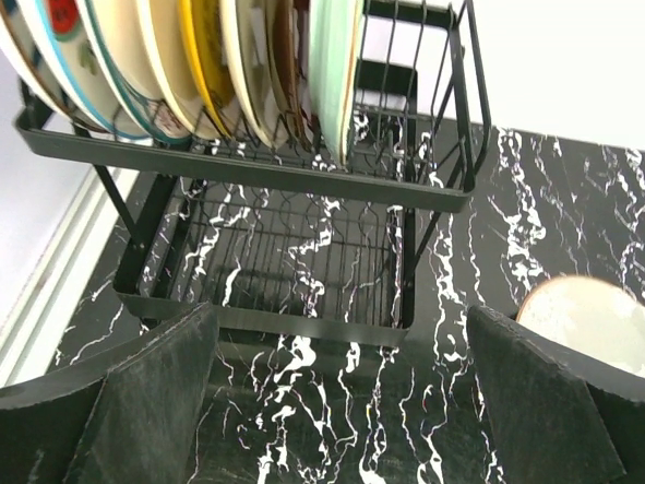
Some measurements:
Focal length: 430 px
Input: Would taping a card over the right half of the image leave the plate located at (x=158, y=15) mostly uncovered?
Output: Yes
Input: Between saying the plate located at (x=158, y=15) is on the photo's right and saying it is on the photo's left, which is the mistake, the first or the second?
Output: The first
